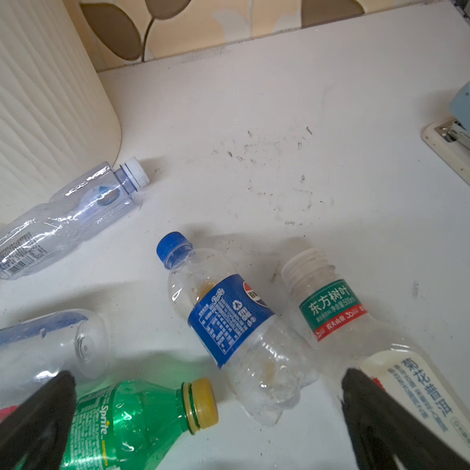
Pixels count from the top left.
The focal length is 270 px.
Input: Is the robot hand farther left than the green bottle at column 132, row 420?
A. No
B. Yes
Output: A
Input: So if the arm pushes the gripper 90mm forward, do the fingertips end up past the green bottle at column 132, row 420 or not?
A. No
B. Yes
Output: B
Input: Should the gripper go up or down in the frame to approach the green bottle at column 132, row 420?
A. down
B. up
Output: A
